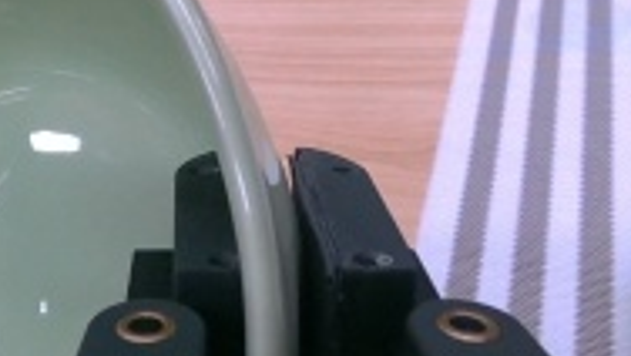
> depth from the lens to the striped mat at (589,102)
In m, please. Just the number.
0.352
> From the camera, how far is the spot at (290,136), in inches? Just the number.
14.6
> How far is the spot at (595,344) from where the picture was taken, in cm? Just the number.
26.5
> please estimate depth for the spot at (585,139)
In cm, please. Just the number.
33.5
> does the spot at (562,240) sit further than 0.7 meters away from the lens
No.
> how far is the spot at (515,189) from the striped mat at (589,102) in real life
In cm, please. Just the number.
6.4
